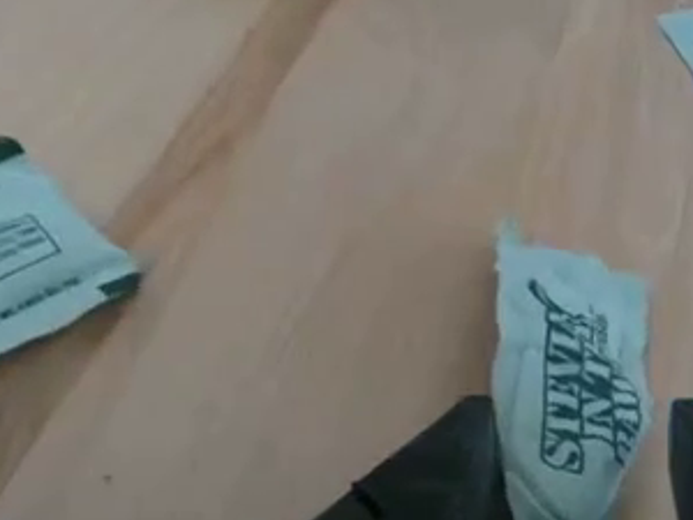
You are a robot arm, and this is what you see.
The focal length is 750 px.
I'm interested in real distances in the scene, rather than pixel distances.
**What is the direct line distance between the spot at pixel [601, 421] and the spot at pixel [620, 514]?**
1.7 centimetres

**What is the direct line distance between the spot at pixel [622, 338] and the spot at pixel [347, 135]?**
6.0 centimetres

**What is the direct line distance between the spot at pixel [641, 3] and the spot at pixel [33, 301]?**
15.0 centimetres

